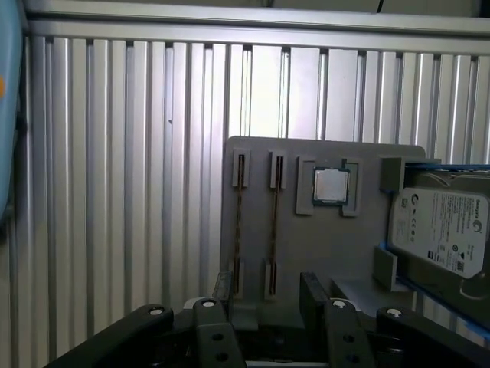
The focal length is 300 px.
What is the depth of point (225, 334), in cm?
8.8
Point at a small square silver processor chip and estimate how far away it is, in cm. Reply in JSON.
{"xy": [331, 187], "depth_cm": 29.8}
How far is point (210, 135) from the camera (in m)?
0.310
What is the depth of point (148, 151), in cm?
31.0
